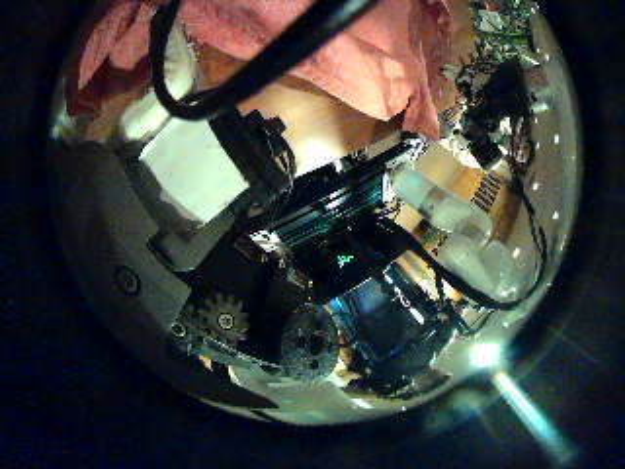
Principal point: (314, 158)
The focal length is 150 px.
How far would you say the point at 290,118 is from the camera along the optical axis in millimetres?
170

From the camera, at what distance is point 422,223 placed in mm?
3438

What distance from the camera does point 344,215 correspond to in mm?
403

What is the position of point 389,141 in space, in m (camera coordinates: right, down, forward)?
(0.767, -0.170, 1.411)

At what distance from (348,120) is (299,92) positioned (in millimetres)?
81

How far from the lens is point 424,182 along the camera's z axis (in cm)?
33.2

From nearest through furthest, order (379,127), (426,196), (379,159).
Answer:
(379,127)
(426,196)
(379,159)

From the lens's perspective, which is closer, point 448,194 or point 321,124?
point 321,124

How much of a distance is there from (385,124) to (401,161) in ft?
0.696

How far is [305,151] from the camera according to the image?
7.81 inches

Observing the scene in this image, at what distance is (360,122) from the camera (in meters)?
0.215

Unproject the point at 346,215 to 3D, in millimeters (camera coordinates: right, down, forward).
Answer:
(92, 167, 407)

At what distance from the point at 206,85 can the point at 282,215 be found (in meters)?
0.286

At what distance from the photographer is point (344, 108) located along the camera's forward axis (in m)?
0.194

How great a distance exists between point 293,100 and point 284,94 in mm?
13

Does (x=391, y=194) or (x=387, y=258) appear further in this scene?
(x=391, y=194)

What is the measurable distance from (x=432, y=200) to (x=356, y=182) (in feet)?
0.655

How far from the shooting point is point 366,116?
0.215 meters

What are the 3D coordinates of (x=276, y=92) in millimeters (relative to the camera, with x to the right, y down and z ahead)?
(-42, -71, 151)

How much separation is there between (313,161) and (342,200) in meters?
0.199

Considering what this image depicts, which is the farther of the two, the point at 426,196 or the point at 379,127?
the point at 426,196

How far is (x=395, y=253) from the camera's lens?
326mm

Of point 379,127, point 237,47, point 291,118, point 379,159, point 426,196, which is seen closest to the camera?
point 237,47
